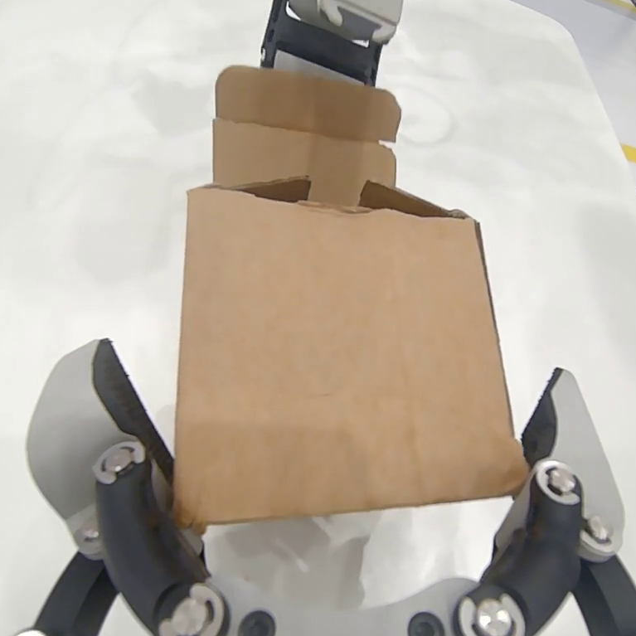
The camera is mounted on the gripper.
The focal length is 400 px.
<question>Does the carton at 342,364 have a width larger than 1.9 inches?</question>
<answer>Yes</answer>
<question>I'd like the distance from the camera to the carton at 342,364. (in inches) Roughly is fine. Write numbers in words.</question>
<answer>Four inches</answer>
